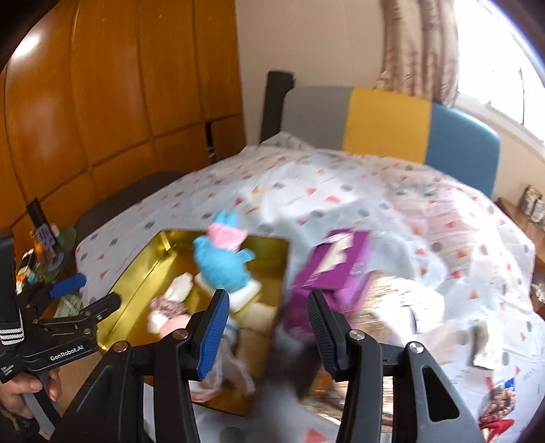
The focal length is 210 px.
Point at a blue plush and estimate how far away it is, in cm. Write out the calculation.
Pixel: (222, 268)
Edges: (213, 287), (225, 249)
Size in pixels = √((225 − 213)² + (287 − 249)²) = 40 px
Actual size ≈ 5.4 cm
Distance = focal length × actual size ÷ size in pixels = 210 × 5.4 ÷ 40 = 28.4 cm
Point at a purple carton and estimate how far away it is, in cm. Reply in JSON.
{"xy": [343, 285], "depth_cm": 16.8}
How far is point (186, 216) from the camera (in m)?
0.538
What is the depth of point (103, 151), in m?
0.725
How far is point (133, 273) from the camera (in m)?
0.332
